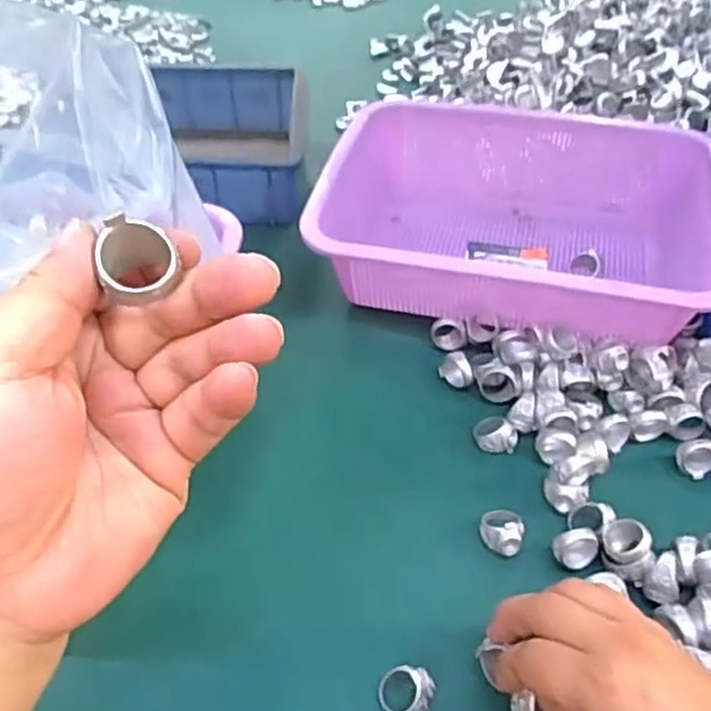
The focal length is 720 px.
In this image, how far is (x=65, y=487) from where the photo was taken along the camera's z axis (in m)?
0.182

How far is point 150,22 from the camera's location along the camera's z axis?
882 millimetres

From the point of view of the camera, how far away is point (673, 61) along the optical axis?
2.342ft

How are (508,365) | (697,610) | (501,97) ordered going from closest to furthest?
(697,610)
(508,365)
(501,97)

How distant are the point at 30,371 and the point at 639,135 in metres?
0.589

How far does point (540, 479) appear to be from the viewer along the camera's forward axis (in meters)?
0.452

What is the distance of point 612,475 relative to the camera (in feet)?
1.527

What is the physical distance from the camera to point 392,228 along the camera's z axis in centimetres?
62.5

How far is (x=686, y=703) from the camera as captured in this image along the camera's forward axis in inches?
11.22

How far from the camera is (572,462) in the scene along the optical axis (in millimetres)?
433

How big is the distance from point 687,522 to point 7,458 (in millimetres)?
408

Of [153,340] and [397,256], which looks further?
[397,256]

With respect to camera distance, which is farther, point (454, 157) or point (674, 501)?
point (454, 157)

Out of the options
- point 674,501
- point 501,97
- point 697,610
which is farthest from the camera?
point 501,97

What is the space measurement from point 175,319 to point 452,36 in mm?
760

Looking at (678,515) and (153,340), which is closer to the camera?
(153,340)

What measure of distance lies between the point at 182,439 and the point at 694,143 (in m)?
0.532

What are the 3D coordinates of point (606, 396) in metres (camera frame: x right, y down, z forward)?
(0.174, 0.029, 0.497)

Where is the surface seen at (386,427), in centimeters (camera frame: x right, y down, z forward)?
(2.1, 4.8, 47.8)

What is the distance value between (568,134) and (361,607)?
47.7 centimetres

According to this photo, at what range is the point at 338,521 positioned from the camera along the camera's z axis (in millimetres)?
425

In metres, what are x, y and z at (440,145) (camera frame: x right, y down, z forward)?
(0.081, -0.201, 0.683)

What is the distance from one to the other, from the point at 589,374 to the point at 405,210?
9.47 inches
